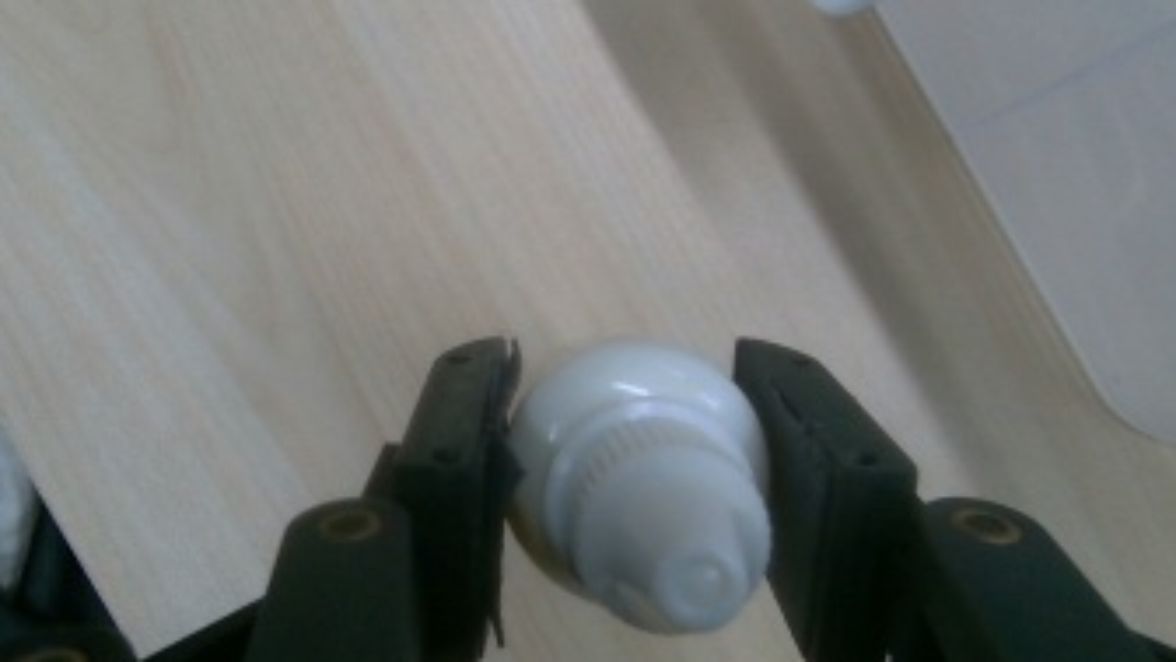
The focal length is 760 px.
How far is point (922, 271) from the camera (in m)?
0.171
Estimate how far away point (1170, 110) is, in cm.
17.1
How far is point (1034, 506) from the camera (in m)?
0.173
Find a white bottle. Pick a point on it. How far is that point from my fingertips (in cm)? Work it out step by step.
Where the fingertips would meet: pixel (608, 390), depth ~ 11.2 cm
White bottle: pixel (635, 436), depth ~ 7.8 cm
Forward = object depth - fingertip depth = 7.8 - 11.2 = -3.4 cm
Right of the fingertips ~ 0.0 cm
Down from the fingertips ~ 0.3 cm
Straight-line distance = sqrt(forward**2 + right**2 + down**2) = sqrt((-3.4)**2 + 0.0**2 + 0.3**2) = 3.4 cm
